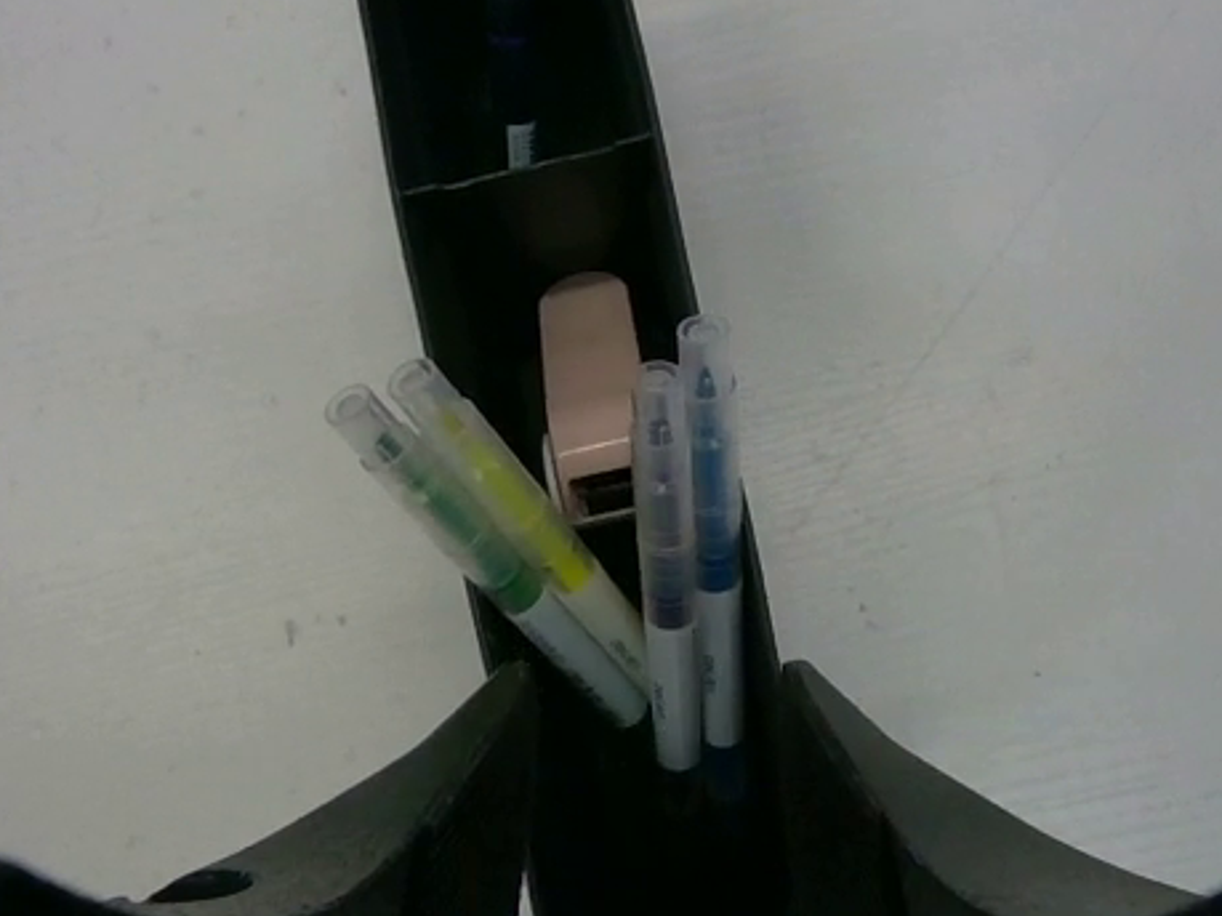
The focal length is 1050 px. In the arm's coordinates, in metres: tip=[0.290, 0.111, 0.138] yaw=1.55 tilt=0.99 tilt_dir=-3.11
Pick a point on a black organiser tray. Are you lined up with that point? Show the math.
Black organiser tray: at (661, 901)
Going straight down, the gripper lands at: (678, 669)
Offset right in the picture ≈ -0.005 m
Offset up in the picture ≈ -0.044 m
Picture right, in the arm's axes = (cos(yaw), sin(yaw)) = (cos(1.55), sin(1.55)) = (0.021, 1.000)
Picture up, in the arm's axes = (-sin(yaw), cos(yaw)) = (-1.000, 0.021)
Move = offset right * picture right + offset up * picture up = -0.005 * (0.021, 1.000) + (-0.044) * (-1.000, 0.021) = (0.044, -0.006) m
New position = tip + move = (0.290, 0.111) + (0.044, -0.006) = (0.334, 0.105) m
Length of the move = sqrt(0.044^2 + (-0.006)^2) = 0.044 m
Lined up (within 0.02 m)? 0.044 >= 0.02, so no
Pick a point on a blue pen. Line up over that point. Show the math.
Blue pen: at (704, 339)
Going straight down, the gripper lands at: (678, 669)
Offset right in the picture ≈ 0.007 m
Offset up in the picture ≈ 0.049 m
Picture right, in the arm's axes = (cos(yaw), sin(yaw)) = (cos(1.55), sin(1.55)) = (0.021, 1.000)
Picture up, in the arm's axes = (-sin(yaw), cos(yaw)) = (-1.000, 0.021)
Move = offset right * picture right + offset up * picture up = 0.007 * (0.021, 1.000) + 0.049 * (-1.000, 0.021) = (-0.049, 0.008) m
New position = tip + move = (0.290, 0.111) + (-0.049, 0.008) = (0.241, 0.119) m
Length of the move = sqrt((-0.049)^2 + 0.008^2) = 0.050 m
Lined up before moving (within 0.02 m)? 0.050 >= 0.02, so no
